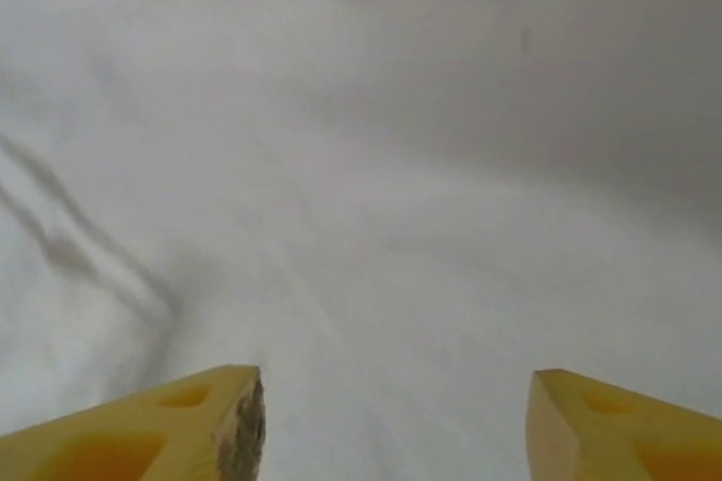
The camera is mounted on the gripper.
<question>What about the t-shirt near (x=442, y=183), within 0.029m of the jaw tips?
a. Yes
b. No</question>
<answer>b</answer>
